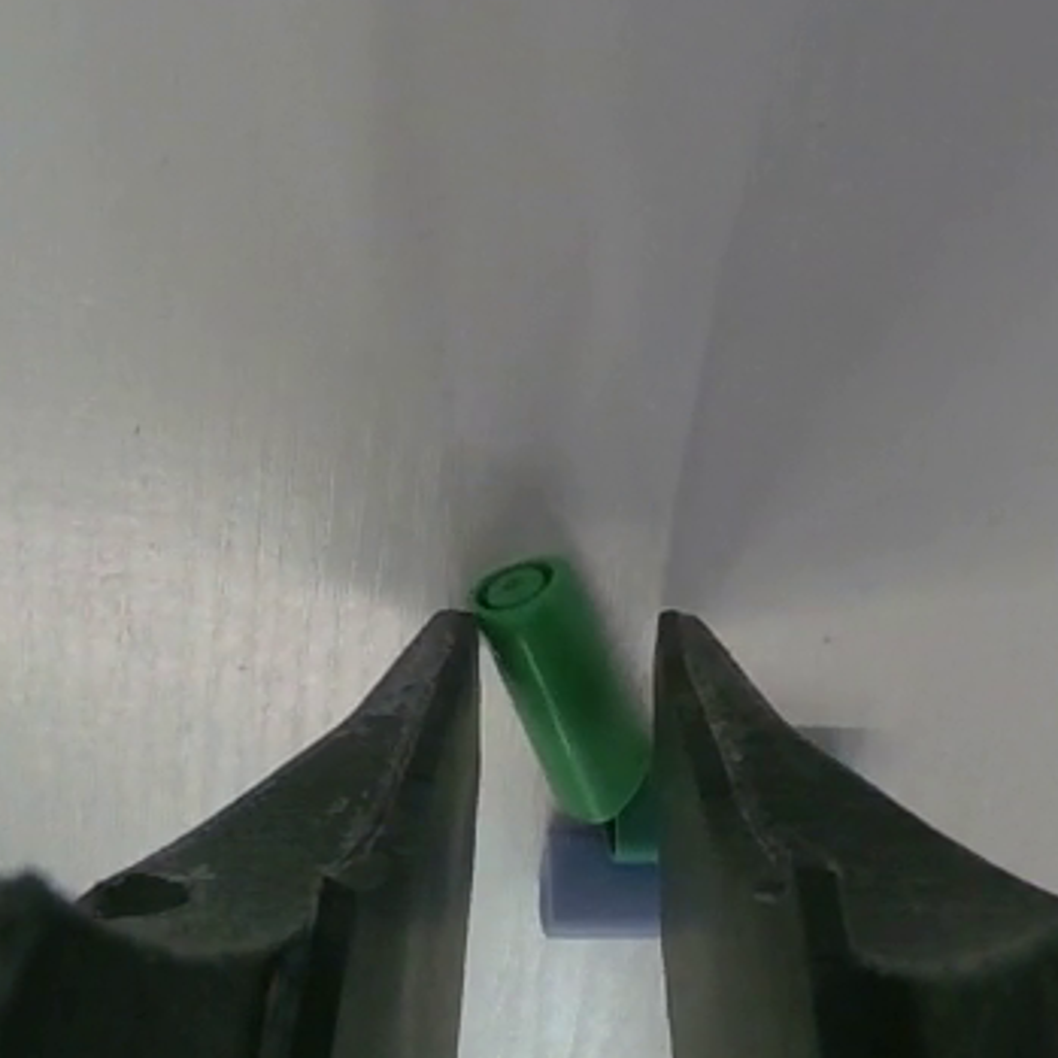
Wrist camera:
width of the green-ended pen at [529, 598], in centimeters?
1.3 centimeters
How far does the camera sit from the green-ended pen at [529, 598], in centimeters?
14.5 centimeters
